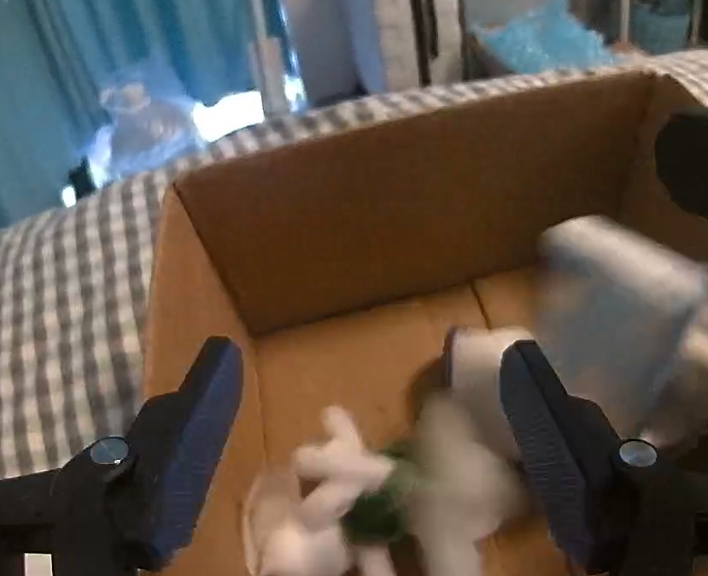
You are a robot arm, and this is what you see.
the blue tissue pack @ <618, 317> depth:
17.2 cm.
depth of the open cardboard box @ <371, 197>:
21.6 cm.
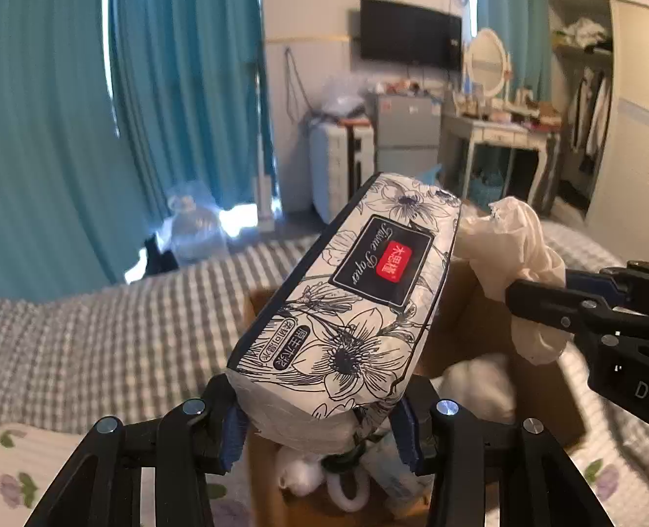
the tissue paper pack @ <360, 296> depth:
9.6 cm.
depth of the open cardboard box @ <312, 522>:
16.1 cm.
